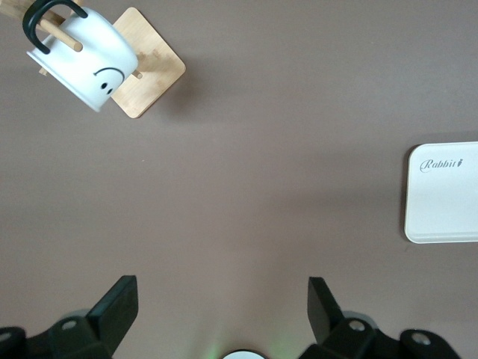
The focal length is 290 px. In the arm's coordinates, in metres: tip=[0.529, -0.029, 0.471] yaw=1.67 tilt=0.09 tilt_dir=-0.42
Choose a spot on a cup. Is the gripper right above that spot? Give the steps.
Cup: pixel (92, 72)
Where the gripper would land: (246, 175)
Error right in the picture: about -0.166 m
Error up in the picture: about 0.161 m
Picture right, in the arm's axes = (cos(yaw), sin(yaw)) = (cos(1.67), sin(1.67)) = (-0.099, 0.995)
Picture up, in the arm's axes = (-sin(yaw), cos(yaw)) = (-0.995, -0.099)
Move = error right * picture right + error up * picture up = -0.166 * (-0.099, 0.995) + 0.161 * (-0.995, -0.099) = (-0.144, -0.181) m
New position = tip + move = (0.529, -0.029) + (-0.144, -0.181) = (0.385, -0.210) m
Distance to move = sqrt((-0.144)^2 + (-0.181)^2) = 0.231 m
Lined up (within 0.02 m)? 0.231 >= 0.02, so no
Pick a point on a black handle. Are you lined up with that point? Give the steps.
Black handle: pixel (33, 20)
Where the gripper would land: (246, 175)
Error right in the picture: about -0.201 m
Error up in the picture: about 0.205 m
Picture right, in the arm's axes = (cos(yaw), sin(yaw)) = (cos(1.67), sin(1.67)) = (-0.099, 0.995)
Picture up, in the arm's axes = (-sin(yaw), cos(yaw)) = (-0.995, -0.099)
Move = error right * picture right + error up * picture up = -0.201 * (-0.099, 0.995) + 0.205 * (-0.995, -0.099) = (-0.184, -0.220) m
New position = tip + move = (0.529, -0.029) + (-0.184, -0.220) = (0.345, -0.249) m
Distance to move = sqrt((-0.184)^2 + (-0.220)^2) = 0.287 m
Lined up (within 0.02 m)? 0.287 >= 0.02, so no
